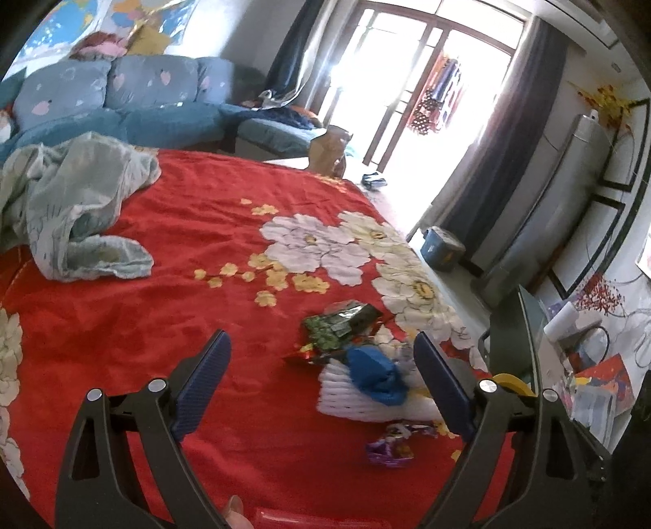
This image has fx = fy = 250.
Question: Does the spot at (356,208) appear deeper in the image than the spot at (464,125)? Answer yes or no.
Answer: No

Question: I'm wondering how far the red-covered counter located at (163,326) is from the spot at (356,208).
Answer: It comes to 44.6cm.

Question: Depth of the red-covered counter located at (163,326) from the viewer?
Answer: 18.2cm or so.

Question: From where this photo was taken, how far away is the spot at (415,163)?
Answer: That's 253.5cm.

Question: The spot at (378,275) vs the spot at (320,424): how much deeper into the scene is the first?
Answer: The spot at (378,275) is farther by 18.6cm.

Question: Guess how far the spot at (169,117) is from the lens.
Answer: It's about 130.7cm away.

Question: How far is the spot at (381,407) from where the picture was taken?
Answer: The depth is 17.6cm.

